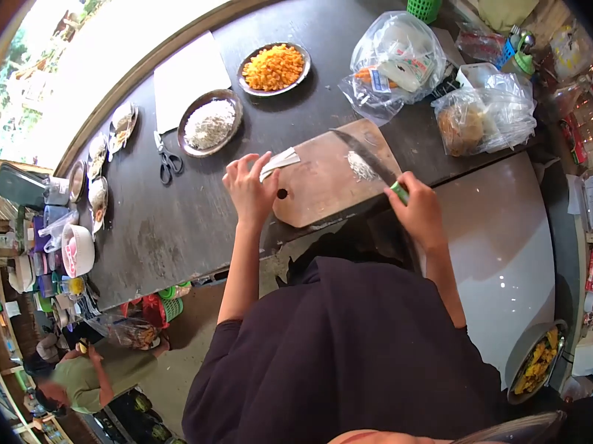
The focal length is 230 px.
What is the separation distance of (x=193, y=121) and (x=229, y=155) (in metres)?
0.147

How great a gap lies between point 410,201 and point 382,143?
0.151 metres

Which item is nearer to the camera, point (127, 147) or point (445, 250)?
point (445, 250)

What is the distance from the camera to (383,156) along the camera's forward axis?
16.47 inches

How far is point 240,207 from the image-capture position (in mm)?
401

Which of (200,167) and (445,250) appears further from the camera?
(200,167)

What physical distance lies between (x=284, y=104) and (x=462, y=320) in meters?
0.585

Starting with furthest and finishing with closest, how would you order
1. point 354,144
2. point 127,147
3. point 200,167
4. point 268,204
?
point 127,147 > point 200,167 > point 268,204 > point 354,144

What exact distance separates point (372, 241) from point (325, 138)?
95.2cm

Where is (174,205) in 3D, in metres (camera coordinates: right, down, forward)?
(-0.312, -0.046, 0.523)

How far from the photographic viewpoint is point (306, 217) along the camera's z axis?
44.3cm

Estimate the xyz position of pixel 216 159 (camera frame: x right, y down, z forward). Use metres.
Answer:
(-0.187, -0.149, 0.499)

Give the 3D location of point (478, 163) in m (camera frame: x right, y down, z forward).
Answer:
(0.433, -0.145, 0.401)

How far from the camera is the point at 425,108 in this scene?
0.411 metres

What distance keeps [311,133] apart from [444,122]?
294 mm

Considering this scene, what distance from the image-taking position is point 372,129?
41.0 centimetres

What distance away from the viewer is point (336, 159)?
436 mm

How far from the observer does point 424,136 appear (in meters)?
0.418

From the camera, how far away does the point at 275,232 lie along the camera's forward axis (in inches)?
18.59

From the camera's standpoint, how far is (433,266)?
306 mm

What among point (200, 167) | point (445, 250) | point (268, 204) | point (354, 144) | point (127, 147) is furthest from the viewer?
point (127, 147)

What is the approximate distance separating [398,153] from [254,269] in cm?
37.3
